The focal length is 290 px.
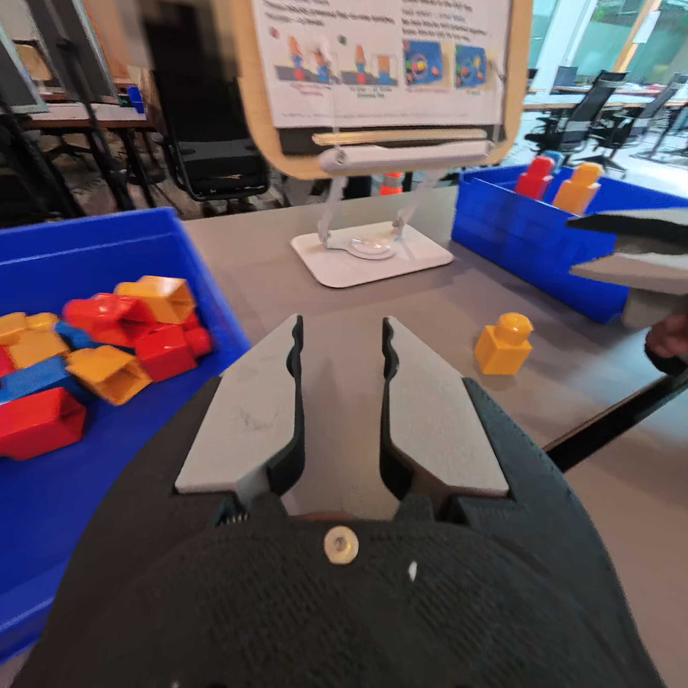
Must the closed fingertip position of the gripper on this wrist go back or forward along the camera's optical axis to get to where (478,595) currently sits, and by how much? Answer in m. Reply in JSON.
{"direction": "back", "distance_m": 0.108}

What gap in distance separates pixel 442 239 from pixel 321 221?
22.4 centimetres

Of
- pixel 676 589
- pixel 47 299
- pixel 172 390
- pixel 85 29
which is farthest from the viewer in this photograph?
pixel 85 29

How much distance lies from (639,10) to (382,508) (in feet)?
26.10

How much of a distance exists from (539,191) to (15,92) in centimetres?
176.5

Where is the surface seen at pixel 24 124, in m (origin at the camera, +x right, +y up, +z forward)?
(-1.496, 1.029, 1.353)

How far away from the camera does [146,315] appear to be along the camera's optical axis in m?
0.26

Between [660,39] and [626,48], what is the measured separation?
0.40 m

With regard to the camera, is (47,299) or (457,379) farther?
(47,299)

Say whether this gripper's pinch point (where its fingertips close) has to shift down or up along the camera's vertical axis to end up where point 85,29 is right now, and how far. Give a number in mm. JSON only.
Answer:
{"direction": "up", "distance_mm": 1030}

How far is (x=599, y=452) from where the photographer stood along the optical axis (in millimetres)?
233

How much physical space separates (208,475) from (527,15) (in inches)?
21.24

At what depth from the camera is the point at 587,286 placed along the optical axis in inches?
13.59

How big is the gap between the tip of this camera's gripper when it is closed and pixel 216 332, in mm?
147

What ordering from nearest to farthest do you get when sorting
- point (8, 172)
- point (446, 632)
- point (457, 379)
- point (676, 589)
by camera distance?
point (446, 632), point (457, 379), point (676, 589), point (8, 172)

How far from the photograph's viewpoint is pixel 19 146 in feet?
4.19

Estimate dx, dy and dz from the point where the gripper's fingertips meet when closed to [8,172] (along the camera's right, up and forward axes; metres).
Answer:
(-1.495, 0.751, 1.133)

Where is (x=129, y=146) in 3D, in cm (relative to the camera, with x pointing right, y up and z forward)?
(-137.9, 126.8, 185.3)

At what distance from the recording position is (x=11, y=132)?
1217 mm

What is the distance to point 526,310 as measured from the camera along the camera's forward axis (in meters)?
0.37

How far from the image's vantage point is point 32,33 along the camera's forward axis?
4533 mm

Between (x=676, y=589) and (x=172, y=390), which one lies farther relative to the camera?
(x=172, y=390)

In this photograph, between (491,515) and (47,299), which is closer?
(491,515)

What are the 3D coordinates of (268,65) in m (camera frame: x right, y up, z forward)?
(-0.064, 0.239, 0.247)

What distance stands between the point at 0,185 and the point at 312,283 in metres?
1.88

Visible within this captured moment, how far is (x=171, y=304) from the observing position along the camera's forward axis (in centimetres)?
25.9

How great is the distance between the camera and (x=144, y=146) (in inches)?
128.94
